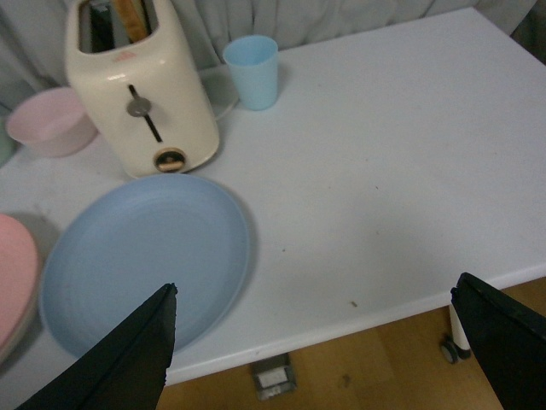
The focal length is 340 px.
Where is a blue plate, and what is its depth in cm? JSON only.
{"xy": [162, 230], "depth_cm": 40.8}
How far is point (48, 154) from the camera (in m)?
0.500
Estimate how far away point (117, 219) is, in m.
0.419
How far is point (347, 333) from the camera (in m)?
0.334
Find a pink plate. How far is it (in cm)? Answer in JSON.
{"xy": [20, 260], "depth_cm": 39.5}
